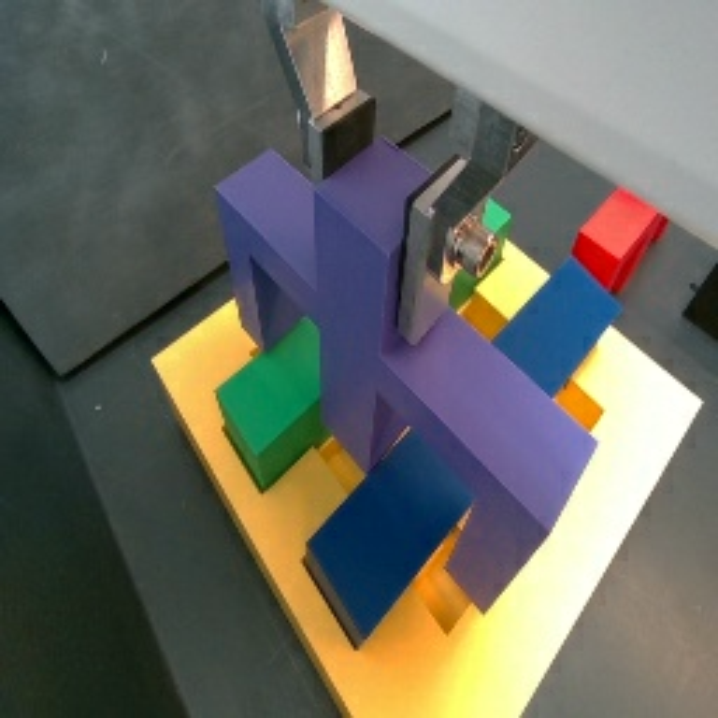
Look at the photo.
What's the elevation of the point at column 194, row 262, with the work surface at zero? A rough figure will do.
16 mm
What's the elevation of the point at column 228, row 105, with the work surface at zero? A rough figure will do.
73 mm
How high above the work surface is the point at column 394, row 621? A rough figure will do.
52 mm
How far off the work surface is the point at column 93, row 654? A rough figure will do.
48 mm
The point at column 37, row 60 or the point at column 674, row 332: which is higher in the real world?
The point at column 37, row 60
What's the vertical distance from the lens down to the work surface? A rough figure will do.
261 mm
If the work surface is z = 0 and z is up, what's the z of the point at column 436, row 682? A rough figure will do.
53 mm
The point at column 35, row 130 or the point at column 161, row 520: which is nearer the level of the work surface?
The point at column 161, row 520
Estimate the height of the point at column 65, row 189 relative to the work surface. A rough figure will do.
72 mm
